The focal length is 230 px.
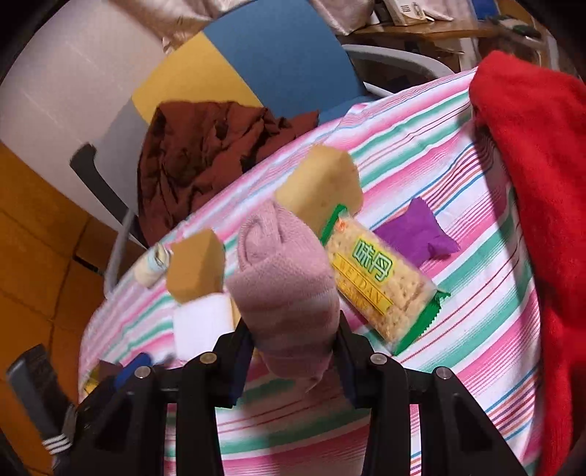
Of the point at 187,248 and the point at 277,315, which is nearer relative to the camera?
the point at 277,315

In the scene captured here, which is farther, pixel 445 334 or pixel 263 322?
pixel 445 334

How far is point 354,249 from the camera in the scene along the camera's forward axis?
0.153m

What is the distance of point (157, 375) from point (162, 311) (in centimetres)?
26.9

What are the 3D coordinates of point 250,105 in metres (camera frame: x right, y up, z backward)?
(-0.141, 0.518, -0.639)

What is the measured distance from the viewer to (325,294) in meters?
0.088

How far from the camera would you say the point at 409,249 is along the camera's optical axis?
140 millimetres

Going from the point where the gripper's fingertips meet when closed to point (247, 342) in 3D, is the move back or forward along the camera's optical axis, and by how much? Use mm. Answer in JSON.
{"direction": "back", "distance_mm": 33}

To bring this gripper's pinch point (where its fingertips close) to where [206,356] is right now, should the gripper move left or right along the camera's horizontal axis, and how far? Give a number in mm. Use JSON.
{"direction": "left", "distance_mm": 34}

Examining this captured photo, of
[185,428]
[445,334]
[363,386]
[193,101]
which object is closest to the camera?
[185,428]

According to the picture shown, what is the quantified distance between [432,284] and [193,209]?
67.5cm

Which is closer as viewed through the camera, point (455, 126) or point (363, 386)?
point (363, 386)

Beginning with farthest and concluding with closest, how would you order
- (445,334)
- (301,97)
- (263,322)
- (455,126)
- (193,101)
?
(301,97) > (193,101) > (455,126) > (445,334) > (263,322)

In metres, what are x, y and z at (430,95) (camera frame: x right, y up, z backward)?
(0.207, 0.238, -0.222)

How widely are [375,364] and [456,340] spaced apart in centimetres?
9.1

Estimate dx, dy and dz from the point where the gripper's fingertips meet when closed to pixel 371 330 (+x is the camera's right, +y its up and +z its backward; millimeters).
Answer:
(56, -17, -20)

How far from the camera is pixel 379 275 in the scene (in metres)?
0.135

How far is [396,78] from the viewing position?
0.611 meters

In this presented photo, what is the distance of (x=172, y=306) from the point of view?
0.943ft

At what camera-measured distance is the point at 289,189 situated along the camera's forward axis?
18.0cm

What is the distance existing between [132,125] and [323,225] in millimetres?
913

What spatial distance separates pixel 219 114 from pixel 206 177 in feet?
0.672

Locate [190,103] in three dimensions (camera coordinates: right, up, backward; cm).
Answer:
(-31.5, 47.8, -53.4)

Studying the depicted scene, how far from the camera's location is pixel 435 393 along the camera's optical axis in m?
0.056

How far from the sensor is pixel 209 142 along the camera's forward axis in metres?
0.556

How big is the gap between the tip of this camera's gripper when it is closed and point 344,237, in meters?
0.071

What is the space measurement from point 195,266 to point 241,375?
0.151 meters
